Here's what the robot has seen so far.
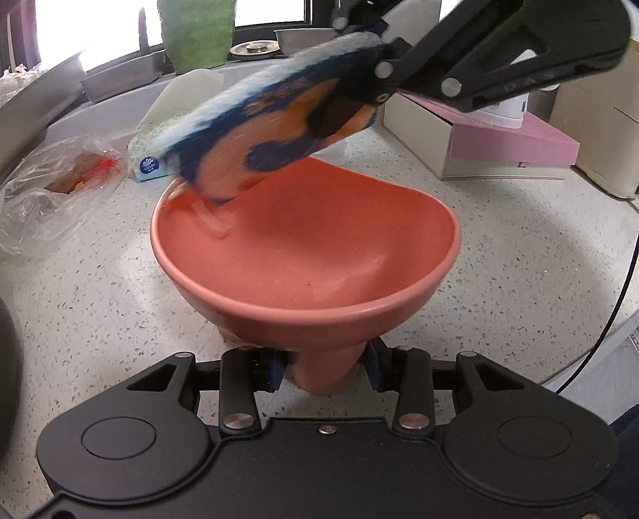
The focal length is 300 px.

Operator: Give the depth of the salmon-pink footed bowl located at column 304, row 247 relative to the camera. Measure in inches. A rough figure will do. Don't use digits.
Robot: Seven inches
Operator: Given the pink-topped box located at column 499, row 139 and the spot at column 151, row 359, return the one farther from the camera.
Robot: The pink-topped box located at column 499, row 139
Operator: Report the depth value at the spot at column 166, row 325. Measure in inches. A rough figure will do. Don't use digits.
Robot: Seven inches
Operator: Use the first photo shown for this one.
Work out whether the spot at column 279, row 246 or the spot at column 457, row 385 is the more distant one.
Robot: The spot at column 279, row 246
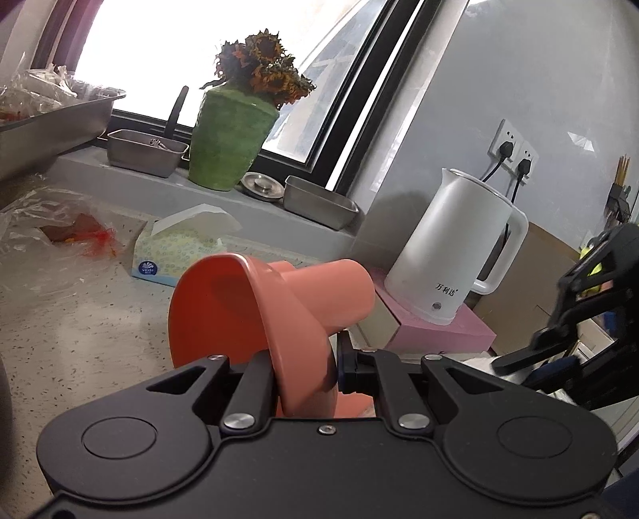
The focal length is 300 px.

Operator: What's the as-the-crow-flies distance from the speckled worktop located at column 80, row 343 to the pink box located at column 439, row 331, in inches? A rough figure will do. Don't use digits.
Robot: Eighteen inches
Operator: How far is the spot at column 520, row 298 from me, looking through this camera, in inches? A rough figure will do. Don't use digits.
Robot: Twenty-one inches
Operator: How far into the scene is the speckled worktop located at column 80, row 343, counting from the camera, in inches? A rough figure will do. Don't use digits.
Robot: Eight inches
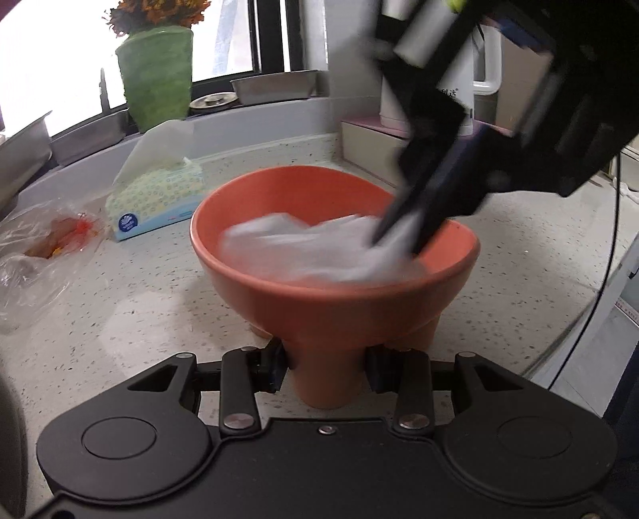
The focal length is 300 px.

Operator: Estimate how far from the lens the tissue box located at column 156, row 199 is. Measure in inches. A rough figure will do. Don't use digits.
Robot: Eleven inches
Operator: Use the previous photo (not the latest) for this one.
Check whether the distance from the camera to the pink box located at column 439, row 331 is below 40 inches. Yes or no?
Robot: Yes
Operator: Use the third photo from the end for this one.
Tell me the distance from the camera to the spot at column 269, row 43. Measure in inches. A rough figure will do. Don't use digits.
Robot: Fourteen inches
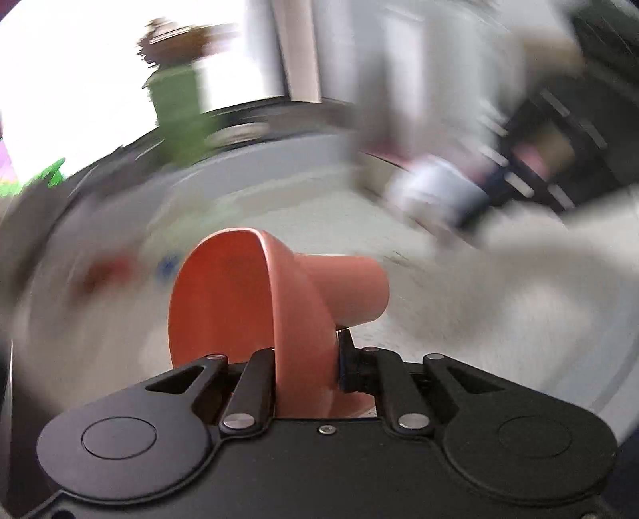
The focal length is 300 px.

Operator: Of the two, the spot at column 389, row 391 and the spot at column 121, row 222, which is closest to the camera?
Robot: The spot at column 389, row 391
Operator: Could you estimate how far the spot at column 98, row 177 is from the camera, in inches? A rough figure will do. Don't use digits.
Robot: Fourteen inches
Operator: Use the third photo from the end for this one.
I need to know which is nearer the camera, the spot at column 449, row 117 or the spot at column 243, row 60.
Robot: The spot at column 243, row 60
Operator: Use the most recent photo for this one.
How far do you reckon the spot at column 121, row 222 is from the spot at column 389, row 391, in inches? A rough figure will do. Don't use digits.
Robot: Eighteen inches
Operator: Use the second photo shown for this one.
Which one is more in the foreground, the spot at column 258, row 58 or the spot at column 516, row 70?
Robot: The spot at column 258, row 58
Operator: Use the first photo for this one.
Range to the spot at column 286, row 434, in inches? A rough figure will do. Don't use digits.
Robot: Two inches
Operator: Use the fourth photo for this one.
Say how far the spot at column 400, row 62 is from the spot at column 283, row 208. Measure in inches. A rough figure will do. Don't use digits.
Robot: Twelve inches
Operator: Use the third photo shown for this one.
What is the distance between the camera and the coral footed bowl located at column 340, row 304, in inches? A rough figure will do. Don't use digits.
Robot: Three inches
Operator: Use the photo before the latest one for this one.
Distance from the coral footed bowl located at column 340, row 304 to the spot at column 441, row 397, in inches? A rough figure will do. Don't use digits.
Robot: Four inches
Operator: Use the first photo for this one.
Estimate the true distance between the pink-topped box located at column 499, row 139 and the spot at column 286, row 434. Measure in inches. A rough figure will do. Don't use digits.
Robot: Fourteen inches
